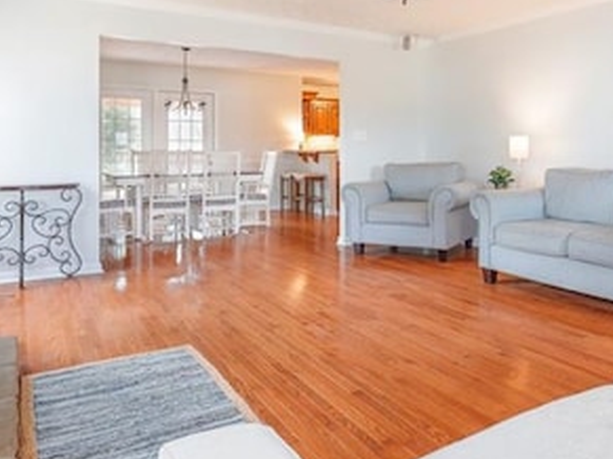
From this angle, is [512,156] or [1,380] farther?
[512,156]

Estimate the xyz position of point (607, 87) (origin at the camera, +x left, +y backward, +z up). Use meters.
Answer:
(-2.64, -4.50, 1.24)

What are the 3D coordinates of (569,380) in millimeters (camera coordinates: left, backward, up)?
(-1184, -2494, -660)

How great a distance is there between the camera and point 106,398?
2.62 m

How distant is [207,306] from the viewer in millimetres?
3930

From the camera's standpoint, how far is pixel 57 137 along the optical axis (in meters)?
4.85

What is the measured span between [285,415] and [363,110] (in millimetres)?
4461

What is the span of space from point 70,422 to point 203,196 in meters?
4.02

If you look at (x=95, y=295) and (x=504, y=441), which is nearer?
(x=504, y=441)

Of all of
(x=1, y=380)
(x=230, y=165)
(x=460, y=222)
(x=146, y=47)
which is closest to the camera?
(x=1, y=380)

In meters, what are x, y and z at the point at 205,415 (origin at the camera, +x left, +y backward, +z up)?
(0.37, -2.39, -0.70)

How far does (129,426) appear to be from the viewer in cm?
237

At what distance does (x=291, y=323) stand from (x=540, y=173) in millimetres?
3225

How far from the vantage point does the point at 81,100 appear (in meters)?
4.85

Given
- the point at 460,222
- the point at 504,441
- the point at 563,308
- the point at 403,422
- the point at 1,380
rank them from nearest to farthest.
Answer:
1. the point at 504,441
2. the point at 403,422
3. the point at 1,380
4. the point at 563,308
5. the point at 460,222

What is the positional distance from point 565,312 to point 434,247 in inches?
67.8

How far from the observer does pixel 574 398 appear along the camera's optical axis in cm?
131

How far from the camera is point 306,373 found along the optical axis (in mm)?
2764

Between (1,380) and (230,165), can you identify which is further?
(230,165)

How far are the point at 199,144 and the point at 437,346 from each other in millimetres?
6493

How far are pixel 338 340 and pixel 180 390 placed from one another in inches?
34.9

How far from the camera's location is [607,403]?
1275mm

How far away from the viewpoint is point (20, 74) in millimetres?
4658
